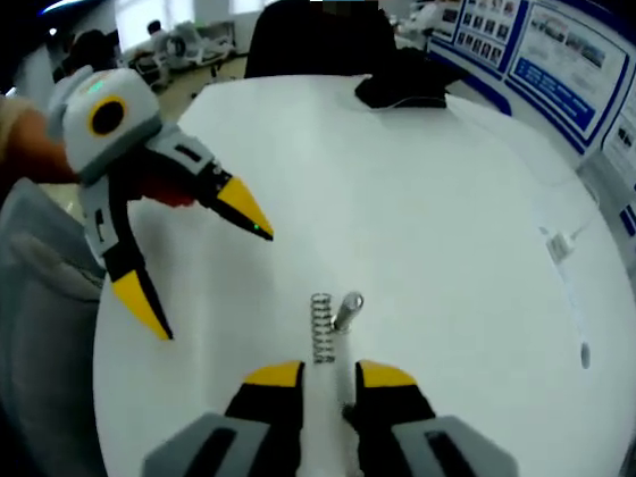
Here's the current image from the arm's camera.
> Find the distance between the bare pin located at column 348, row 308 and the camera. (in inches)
Approximately 5.1 in.
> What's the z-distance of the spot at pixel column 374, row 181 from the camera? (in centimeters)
That's 26.8 cm.
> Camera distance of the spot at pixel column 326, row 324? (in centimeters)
Estimated at 17.2 cm.
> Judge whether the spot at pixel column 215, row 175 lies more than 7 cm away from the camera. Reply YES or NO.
YES
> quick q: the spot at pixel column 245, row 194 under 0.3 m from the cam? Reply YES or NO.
YES
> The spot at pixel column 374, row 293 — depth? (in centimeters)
I'd estimate 19.1 cm.
